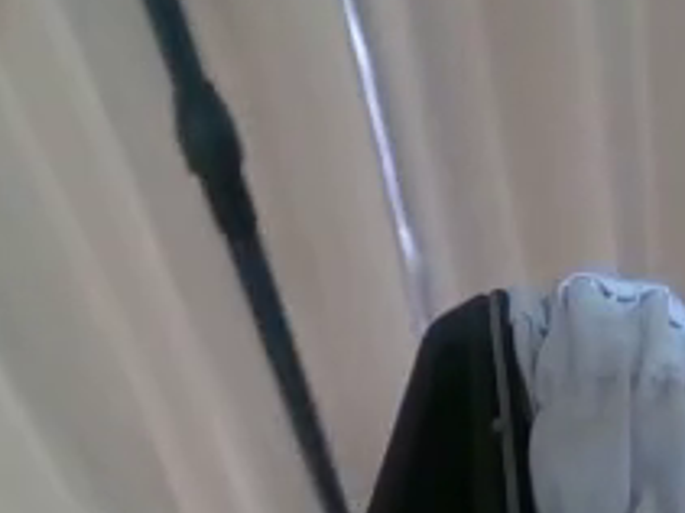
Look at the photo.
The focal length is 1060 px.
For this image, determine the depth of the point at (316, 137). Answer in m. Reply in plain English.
The point at (316, 137) is at a depth of 0.951 m.
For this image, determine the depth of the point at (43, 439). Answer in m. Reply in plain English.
The point at (43, 439) is at a depth of 1.082 m.
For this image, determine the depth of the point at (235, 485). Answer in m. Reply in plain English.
The point at (235, 485) is at a depth of 1.148 m.
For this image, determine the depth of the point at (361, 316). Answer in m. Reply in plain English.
The point at (361, 316) is at a depth of 1.078 m.
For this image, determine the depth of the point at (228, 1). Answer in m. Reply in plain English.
The point at (228, 1) is at a depth of 0.885 m.
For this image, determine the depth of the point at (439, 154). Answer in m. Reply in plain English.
The point at (439, 154) is at a depth of 0.976 m.
